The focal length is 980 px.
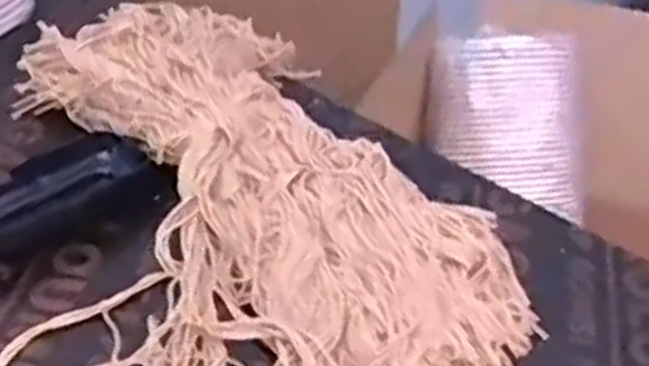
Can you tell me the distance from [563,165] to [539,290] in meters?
0.59

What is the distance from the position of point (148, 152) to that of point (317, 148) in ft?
0.36

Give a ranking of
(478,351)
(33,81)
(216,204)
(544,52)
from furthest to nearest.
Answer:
(544,52) → (33,81) → (216,204) → (478,351)

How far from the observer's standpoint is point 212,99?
0.62 metres

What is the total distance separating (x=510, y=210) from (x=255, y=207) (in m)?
0.17

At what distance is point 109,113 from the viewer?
25.48 inches

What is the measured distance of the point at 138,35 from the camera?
0.68 metres

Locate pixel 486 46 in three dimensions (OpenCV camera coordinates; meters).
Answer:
(0.182, -0.154, 1.115)

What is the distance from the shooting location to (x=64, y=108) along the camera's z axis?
2.189ft

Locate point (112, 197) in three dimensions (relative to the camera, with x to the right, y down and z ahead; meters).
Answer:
(-0.132, 0.009, 0.612)

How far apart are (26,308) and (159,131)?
0.14 metres

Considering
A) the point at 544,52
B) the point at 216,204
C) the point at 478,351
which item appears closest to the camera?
the point at 478,351

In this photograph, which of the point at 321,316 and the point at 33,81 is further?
the point at 33,81

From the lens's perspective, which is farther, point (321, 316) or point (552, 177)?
point (552, 177)

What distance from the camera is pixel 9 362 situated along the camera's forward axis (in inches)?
19.83

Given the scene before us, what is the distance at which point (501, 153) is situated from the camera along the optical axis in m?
1.15

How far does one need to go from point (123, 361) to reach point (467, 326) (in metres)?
0.18

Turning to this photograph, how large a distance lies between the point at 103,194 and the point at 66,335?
4.63 inches

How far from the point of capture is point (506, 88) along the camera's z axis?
1122 millimetres

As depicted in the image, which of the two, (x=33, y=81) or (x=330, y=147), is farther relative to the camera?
(x=33, y=81)

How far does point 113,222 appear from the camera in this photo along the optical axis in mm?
596

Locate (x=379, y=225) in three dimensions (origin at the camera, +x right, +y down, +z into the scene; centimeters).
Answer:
(3.1, 2.4, 55.1)

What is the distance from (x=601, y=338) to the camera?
53.3 cm
